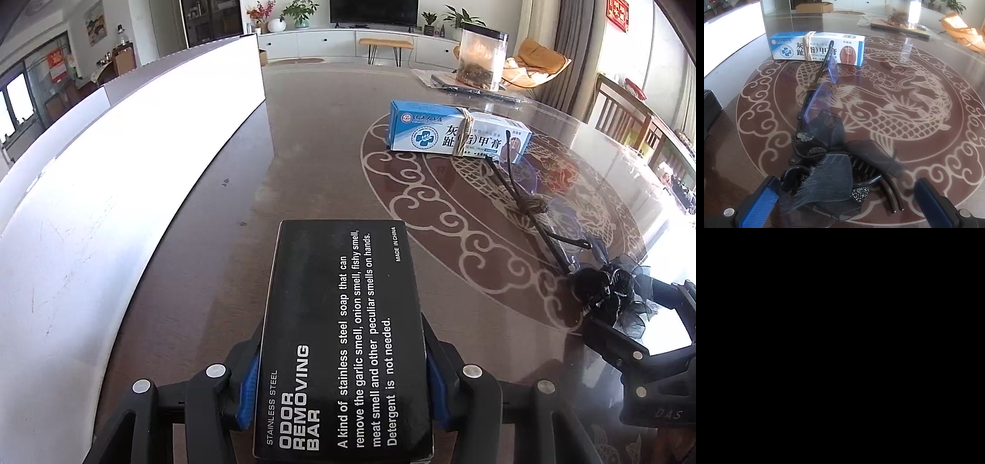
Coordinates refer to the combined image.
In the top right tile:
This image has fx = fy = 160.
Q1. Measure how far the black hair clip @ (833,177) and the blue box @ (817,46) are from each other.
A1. 0.182 m

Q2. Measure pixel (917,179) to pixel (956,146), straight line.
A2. 0.064 m

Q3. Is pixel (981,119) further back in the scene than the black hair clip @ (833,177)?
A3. yes

